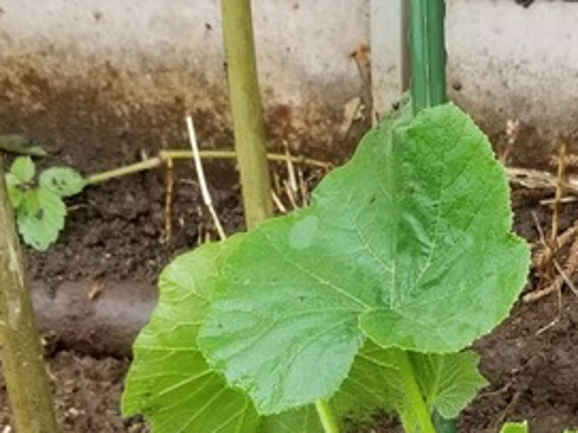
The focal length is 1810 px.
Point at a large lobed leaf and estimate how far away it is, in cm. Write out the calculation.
Location: (229, 412)
Edge pixels: (135, 365), (459, 412)
Apparent span = √((459 − 135)² + (412 − 365)²) = 327 px
Physical span ≈ 12.5 cm
Distance = focal length × physical span / apparent span = 1810 × 12.5 / 327 = 69.2 cm
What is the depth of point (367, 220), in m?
0.623
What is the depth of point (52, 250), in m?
1.017
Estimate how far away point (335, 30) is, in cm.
99.0
